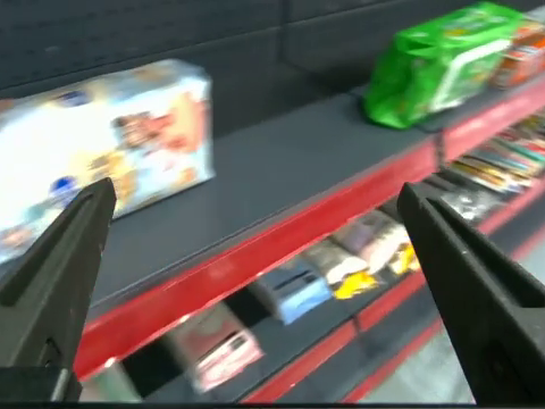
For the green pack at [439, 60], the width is 10.9 cm.
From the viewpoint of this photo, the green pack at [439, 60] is 40.0 cm away.
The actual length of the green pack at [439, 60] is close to 19.4 cm.
